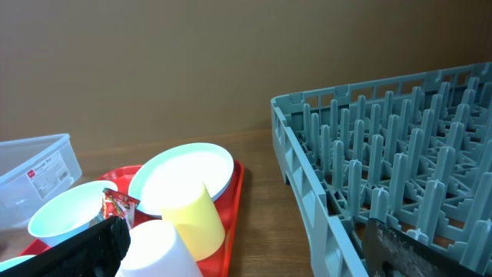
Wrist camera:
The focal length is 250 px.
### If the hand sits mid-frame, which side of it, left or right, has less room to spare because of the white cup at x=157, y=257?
left

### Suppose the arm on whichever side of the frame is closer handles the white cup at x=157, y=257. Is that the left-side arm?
yes

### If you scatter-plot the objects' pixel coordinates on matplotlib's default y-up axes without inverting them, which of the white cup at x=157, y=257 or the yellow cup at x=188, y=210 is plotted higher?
the white cup

